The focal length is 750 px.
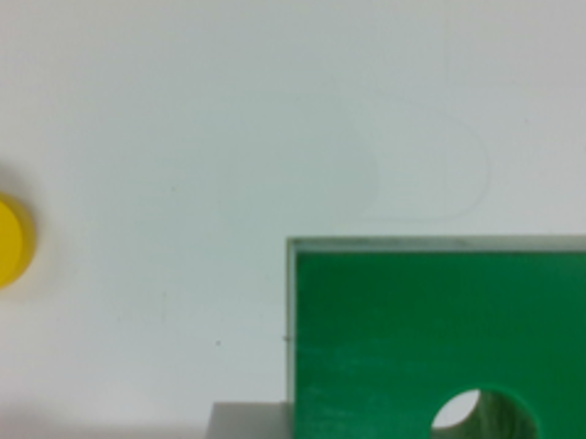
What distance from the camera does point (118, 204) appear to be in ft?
1.17

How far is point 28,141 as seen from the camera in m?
0.35

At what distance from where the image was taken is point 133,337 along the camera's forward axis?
1.175 ft

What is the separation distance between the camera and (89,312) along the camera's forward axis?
357 millimetres

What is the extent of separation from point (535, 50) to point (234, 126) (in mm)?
149

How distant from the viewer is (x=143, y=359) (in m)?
0.36

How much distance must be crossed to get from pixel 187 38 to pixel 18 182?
10.6cm

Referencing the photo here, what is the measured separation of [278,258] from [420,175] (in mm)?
80

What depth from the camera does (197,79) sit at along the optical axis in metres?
0.36

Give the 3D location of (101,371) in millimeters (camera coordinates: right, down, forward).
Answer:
(-91, 73, 357)

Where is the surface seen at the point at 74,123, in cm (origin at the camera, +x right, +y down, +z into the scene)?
(-10.4, -4.5, 35.6)

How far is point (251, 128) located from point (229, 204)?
0.04m

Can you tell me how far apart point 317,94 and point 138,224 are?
0.11 m

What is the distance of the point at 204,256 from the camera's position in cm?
35.9

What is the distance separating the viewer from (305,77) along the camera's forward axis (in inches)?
14.23

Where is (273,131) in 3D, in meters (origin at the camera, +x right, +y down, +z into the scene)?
(-0.009, -0.042, 0.361)

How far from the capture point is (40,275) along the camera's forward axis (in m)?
0.36

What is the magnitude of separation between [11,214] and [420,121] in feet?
0.64
